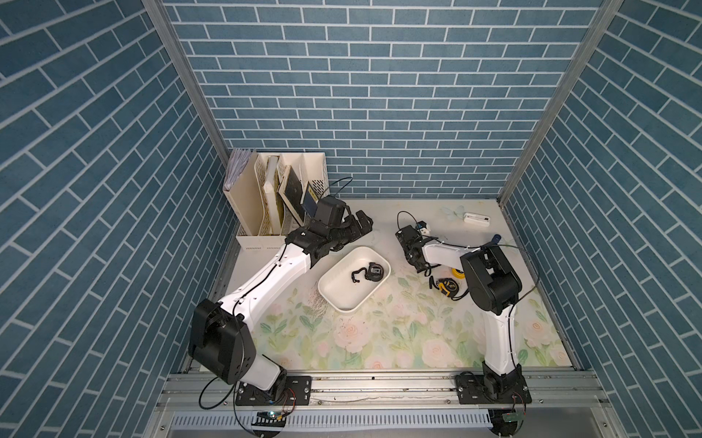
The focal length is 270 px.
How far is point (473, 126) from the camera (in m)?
1.001
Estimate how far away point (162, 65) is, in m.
0.762
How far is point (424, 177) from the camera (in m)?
1.178
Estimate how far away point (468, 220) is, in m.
1.142
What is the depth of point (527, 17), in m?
0.743
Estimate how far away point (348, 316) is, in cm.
88.6
